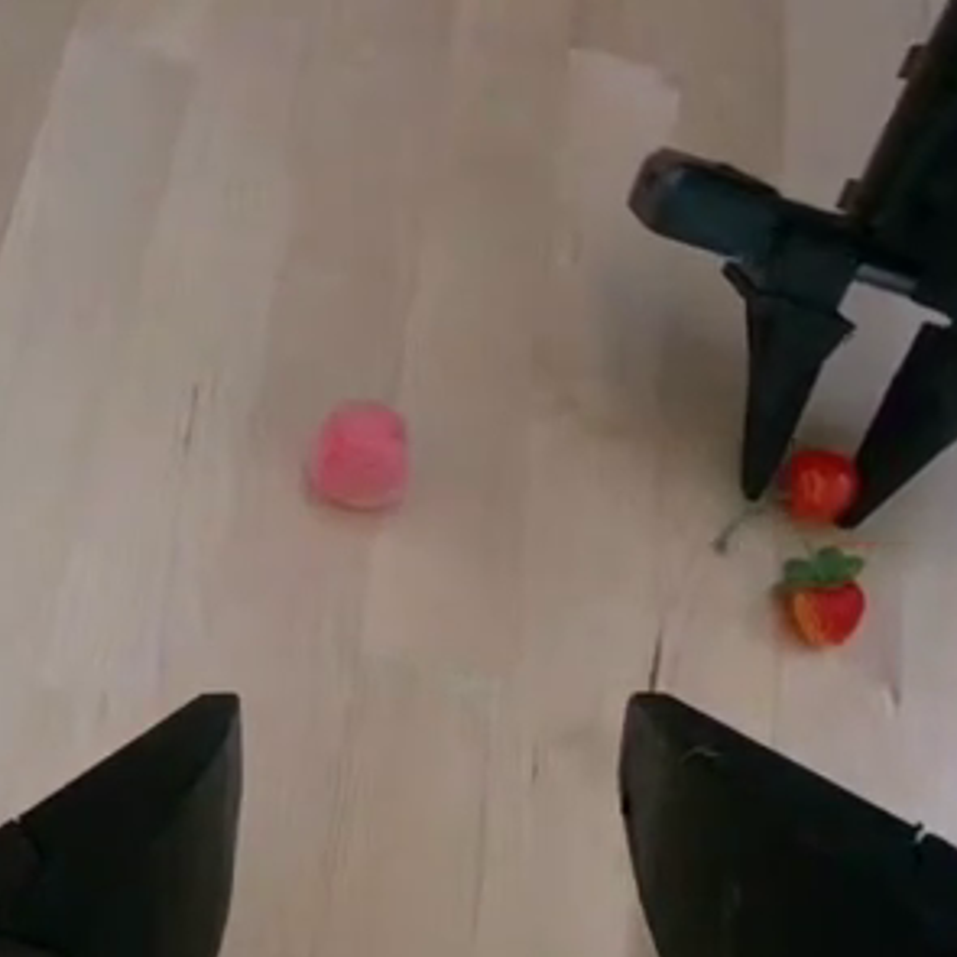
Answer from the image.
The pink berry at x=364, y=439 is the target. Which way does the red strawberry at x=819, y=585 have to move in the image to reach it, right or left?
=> left
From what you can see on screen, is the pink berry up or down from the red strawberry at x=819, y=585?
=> up
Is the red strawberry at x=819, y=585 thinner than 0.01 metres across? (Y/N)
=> N.
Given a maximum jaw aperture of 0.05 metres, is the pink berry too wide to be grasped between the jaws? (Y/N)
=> N.
